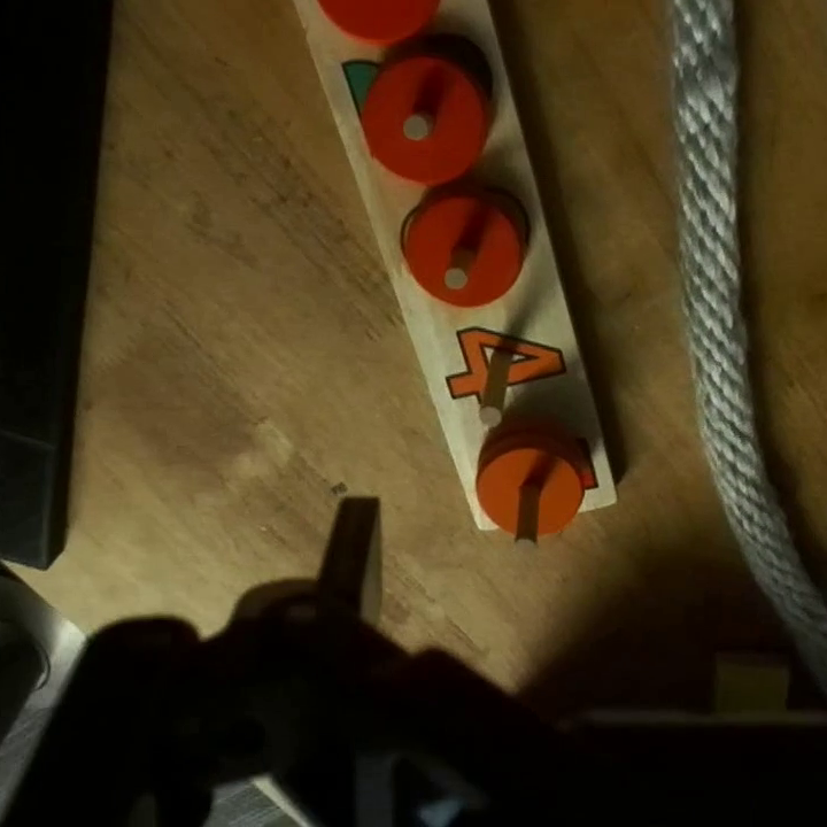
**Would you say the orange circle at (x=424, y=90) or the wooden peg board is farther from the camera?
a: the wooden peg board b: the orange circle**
a

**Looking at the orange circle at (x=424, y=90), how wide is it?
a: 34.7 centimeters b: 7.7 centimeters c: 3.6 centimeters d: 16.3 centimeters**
c

